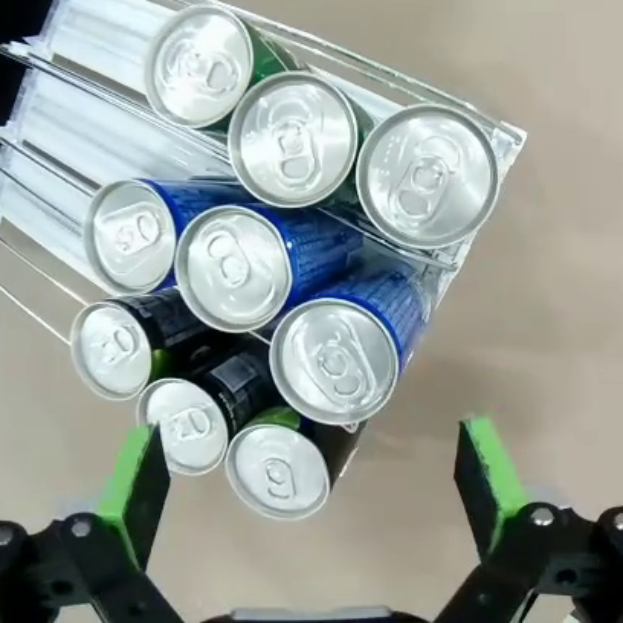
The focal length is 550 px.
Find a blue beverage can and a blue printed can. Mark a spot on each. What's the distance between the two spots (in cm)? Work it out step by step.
Blue beverage can: at (342, 348), depth: about 20.9 cm
Blue printed can: at (251, 263), depth: about 21.7 cm
Difference in the image plane: about 4.9 cm
Depth difference = 21.7 - 20.9 = 0.8 cm
Straight-line distance = sqrt(difference in the image plane^2 + depth difference^2) = sqrt(4.9^2 + 0.8^2) = 5.0 cm
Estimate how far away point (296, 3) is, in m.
0.337
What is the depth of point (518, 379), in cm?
32.7
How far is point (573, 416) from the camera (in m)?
0.318
